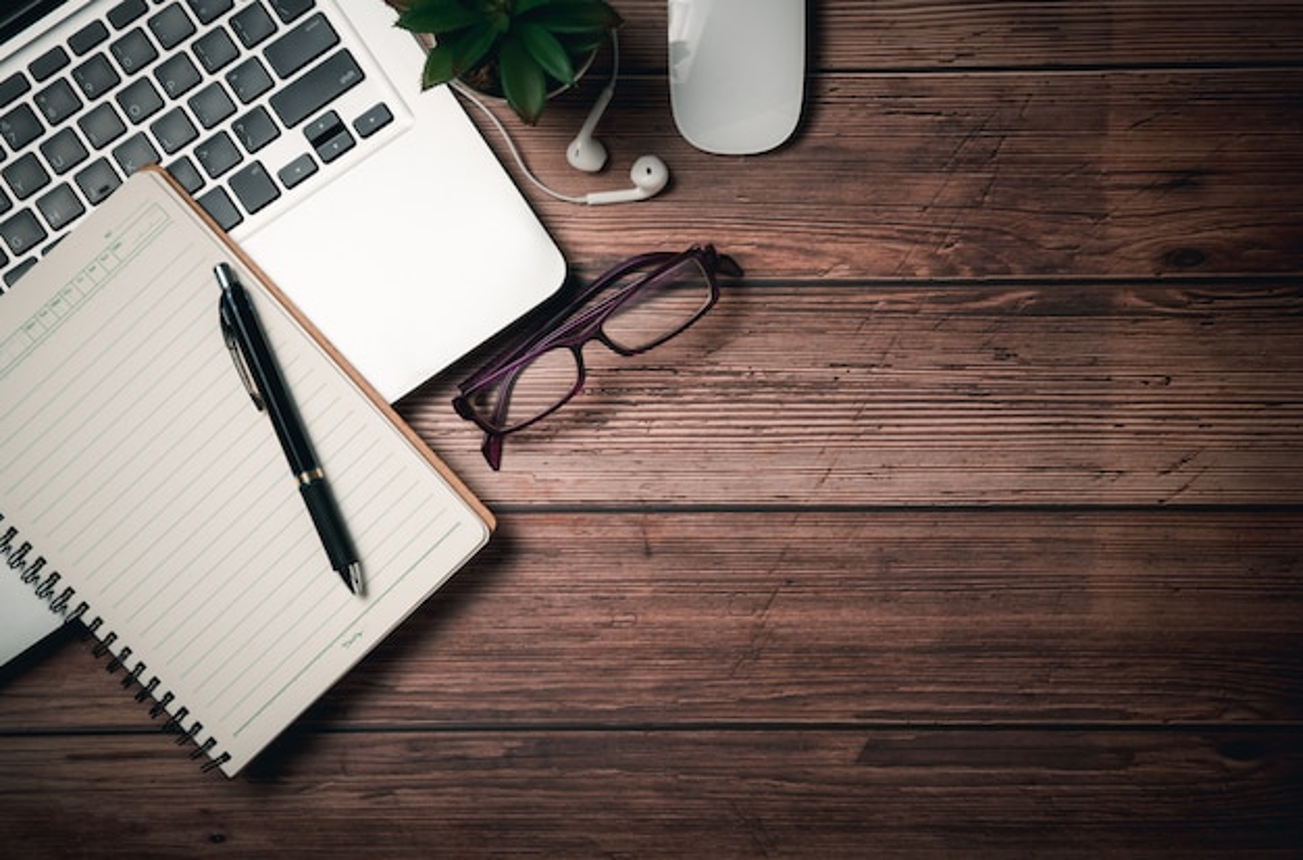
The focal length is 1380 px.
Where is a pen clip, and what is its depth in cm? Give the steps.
Position in the image: (240, 359)
Edge pixels: (219, 307), (261, 411)
Size in pixels = √((261 − 219)² + (411 − 307)²) = 112 px
Physical size ≈ 4.5 cm
Distance from the camera = focal length × physical size / size in pixels = 1380 × 4.5 / 112 = 55.4 cm
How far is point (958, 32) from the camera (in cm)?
57.8
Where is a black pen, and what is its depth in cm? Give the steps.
Position in the image: (286, 421)
Edge pixels: (219, 263), (361, 592)
Size in pixels = √((361 − 219)² + (592 − 263)²) = 358 px
Physical size ≈ 14.2 cm
Distance from the camera = focal length × physical size / size in pixels = 1380 × 14.2 / 358 = 54.7 cm
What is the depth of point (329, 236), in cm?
55.3
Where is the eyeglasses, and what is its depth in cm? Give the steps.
Position in the image: (581, 321)
Edge pixels: (467, 419), (725, 255)
Size in pixels = √((725 − 467)² + (419 − 255)²) = 306 px
Physical size ≈ 12.9 cm
Distance from the camera = focal length × physical size / size in pixels = 1380 × 12.9 / 306 = 58.2 cm
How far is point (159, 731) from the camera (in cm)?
59.6
